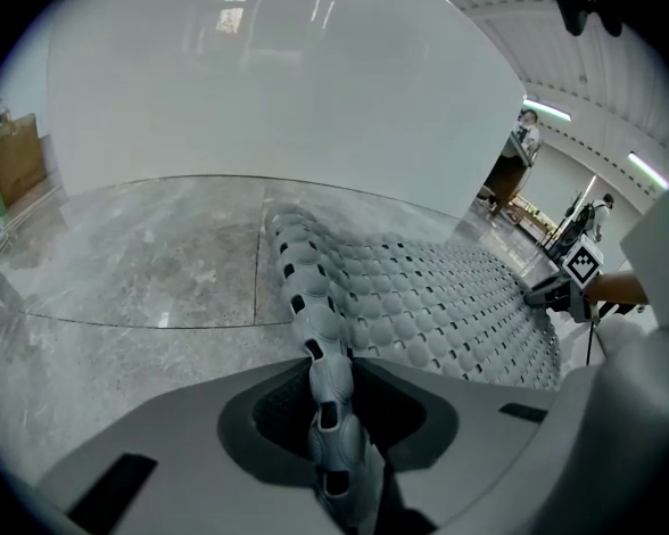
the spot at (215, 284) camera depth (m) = 0.135
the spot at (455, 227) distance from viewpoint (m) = 0.473
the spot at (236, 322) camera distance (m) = 0.116
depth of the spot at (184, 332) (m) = 0.098
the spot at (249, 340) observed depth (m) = 0.110
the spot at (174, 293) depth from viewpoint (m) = 0.116
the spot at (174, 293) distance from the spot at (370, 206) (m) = 0.363
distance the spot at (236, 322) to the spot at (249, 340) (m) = 0.019
